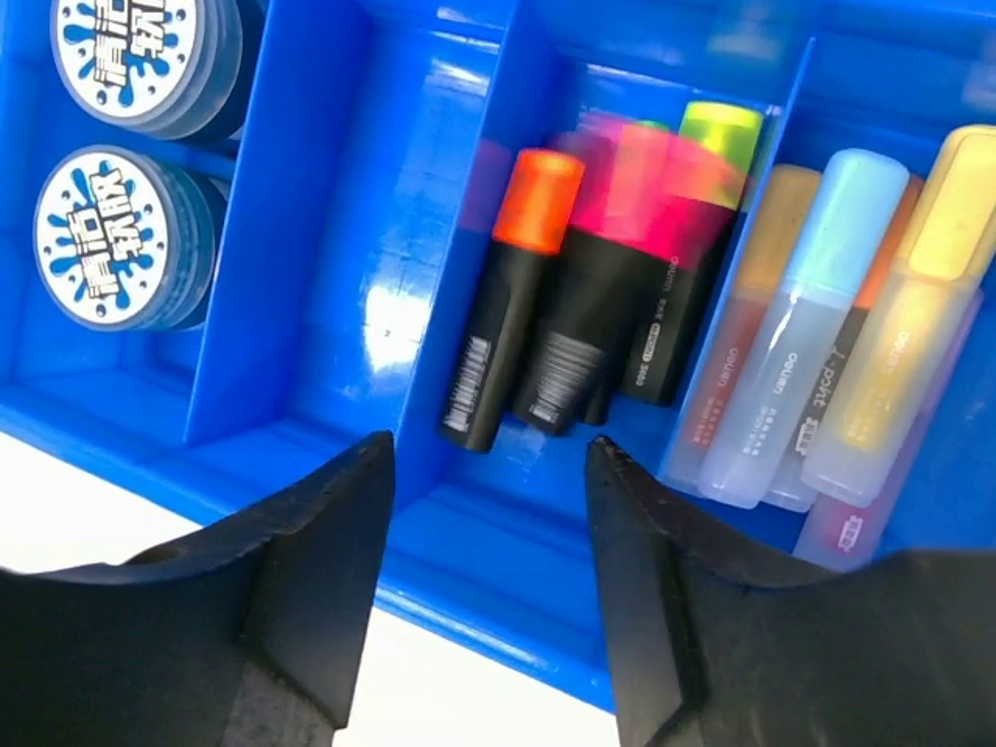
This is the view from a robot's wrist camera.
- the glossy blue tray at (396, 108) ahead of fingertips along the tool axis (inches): 6.3
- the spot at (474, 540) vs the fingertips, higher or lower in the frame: lower
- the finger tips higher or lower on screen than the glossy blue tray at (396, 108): lower
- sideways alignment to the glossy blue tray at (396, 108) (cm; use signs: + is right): -4.2
